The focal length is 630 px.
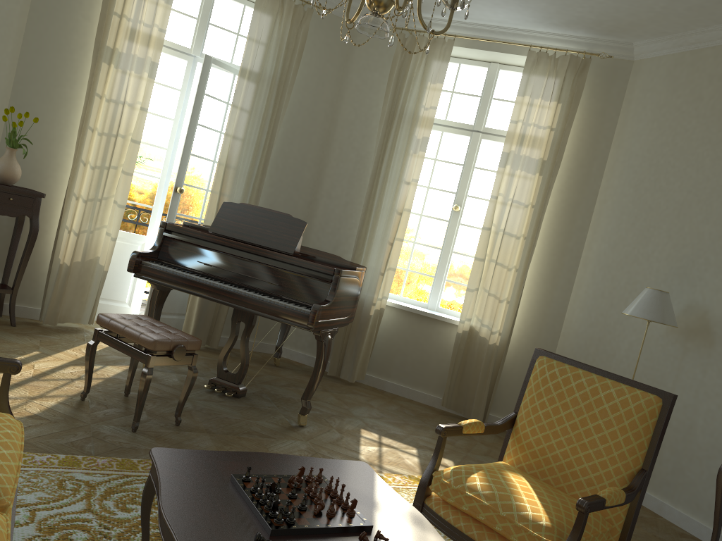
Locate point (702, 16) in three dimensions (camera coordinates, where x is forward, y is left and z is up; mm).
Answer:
(4630, -2530, 1882)

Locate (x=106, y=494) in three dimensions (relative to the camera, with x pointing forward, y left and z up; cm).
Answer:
(280, 114, -100)

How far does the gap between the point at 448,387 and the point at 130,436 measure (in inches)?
120

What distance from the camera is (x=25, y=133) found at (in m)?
5.27

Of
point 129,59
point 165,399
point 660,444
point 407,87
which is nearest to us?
point 660,444

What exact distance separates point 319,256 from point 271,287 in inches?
18.7

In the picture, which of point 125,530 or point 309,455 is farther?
point 309,455

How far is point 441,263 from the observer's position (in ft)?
20.6

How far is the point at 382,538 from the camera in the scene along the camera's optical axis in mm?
1948

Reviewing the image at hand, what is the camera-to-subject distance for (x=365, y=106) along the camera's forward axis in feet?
20.6

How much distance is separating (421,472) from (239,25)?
456cm

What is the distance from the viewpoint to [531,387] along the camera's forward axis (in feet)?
9.65

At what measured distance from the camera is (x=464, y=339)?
5758 millimetres

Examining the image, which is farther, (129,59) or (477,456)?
(129,59)

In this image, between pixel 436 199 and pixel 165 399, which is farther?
pixel 436 199

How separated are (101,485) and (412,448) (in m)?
2.33

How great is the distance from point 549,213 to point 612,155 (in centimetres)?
73

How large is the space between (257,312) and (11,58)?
3092 mm

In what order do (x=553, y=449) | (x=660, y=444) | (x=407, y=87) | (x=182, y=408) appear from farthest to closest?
1. (x=407, y=87)
2. (x=182, y=408)
3. (x=553, y=449)
4. (x=660, y=444)

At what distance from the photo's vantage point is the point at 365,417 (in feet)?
16.6

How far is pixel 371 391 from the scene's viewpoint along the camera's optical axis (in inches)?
235

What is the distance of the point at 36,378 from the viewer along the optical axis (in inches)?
160

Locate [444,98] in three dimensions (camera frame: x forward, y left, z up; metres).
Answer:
(6.36, -0.85, 1.75)
